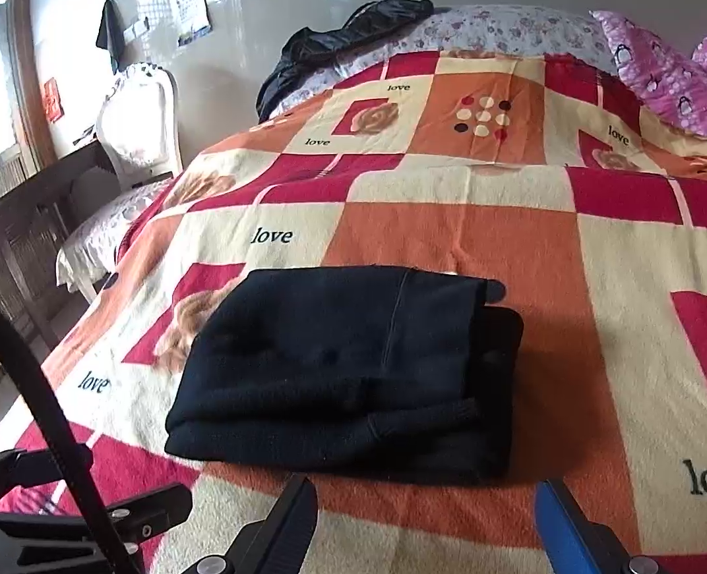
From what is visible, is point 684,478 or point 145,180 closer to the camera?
point 684,478

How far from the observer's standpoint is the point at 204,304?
15.97 inches

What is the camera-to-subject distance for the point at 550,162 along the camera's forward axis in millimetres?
682

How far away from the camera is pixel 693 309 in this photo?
0.853ft

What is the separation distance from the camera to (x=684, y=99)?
0.746m

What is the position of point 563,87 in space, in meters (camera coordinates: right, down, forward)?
(0.474, -0.521, 0.807)

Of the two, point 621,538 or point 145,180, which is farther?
point 145,180

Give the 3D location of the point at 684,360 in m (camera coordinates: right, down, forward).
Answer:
(0.243, 0.042, 0.221)

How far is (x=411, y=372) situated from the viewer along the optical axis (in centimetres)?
21.5

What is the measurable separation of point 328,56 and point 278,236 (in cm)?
92.0

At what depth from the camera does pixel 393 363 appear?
8.90 inches

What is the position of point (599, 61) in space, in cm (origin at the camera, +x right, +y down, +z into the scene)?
(61.0, -66.5, 82.5)

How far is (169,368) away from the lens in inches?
13.00

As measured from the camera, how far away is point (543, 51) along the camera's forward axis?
878 millimetres

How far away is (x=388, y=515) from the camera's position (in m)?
0.185

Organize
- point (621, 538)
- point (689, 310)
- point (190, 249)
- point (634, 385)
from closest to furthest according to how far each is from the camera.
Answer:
point (621, 538), point (634, 385), point (689, 310), point (190, 249)

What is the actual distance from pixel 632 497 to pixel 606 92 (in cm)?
99.7

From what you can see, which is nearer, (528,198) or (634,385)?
(634,385)

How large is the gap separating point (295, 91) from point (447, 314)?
1.175 meters

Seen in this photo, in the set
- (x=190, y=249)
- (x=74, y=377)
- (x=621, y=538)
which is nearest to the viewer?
(x=621, y=538)

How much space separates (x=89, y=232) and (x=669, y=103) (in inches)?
75.72

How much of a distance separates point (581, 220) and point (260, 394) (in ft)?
1.154

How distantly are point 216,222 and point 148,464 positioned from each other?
35.6 centimetres
